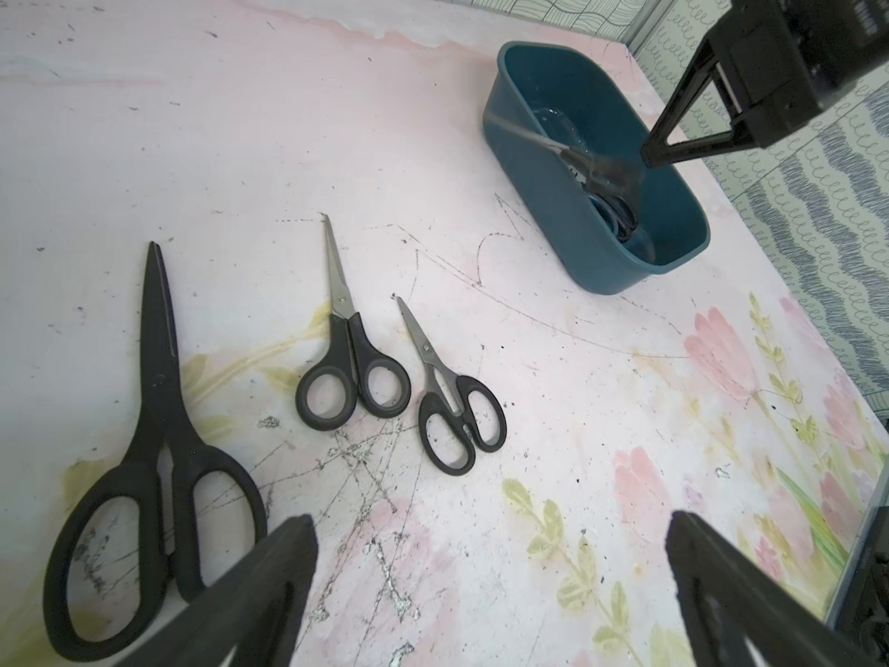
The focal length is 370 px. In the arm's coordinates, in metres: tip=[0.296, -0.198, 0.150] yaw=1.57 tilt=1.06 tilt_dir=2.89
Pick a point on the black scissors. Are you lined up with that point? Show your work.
Black scissors: at (163, 424)
Going straight down, the gripper lands at: (390, 551)
Offset right in the image ≈ -0.114 m
Offset up in the image ≈ 0.047 m
Image right, in the arm's axes = (cos(yaw), sin(yaw)) = (cos(1.57), sin(1.57)) = (0.001, 1.000)
Image up, in the arm's axes = (-sin(yaw), cos(yaw)) = (-1.000, 0.001)
Move = offset right * image right + offset up * image up = -0.114 * (0.001, 1.000) + 0.047 * (-1.000, 0.001) = (-0.047, -0.114) m
Target = tip + move = (0.296, -0.198) + (-0.047, -0.114) = (0.249, -0.312) m
Distance to move = sqrt((-0.047)^2 + (-0.114)^2) = 0.123 m
Lined up (within 0.02 m)? 0.123 >= 0.02, so no
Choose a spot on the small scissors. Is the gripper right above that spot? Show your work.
Small scissors: at (351, 357)
Going straight down, the gripper lands at: (390, 551)
Offset right in the image ≈ -0.038 m
Offset up in the image ≈ 0.095 m
Image right, in the arm's axes = (cos(yaw), sin(yaw)) = (cos(1.57), sin(1.57)) = (0.001, 1.000)
Image up, in the arm's axes = (-sin(yaw), cos(yaw)) = (-1.000, 0.001)
Move = offset right * image right + offset up * image up = -0.038 * (0.001, 1.000) + 0.095 * (-1.000, 0.001) = (-0.095, -0.038) m
Target = tip + move = (0.296, -0.198) + (-0.095, -0.038) = (0.201, -0.236) m
Distance to move = sqrt((-0.095)^2 + (-0.038)^2) = 0.102 m
Lined up (within 0.02 m)? 0.102 >= 0.02, so no
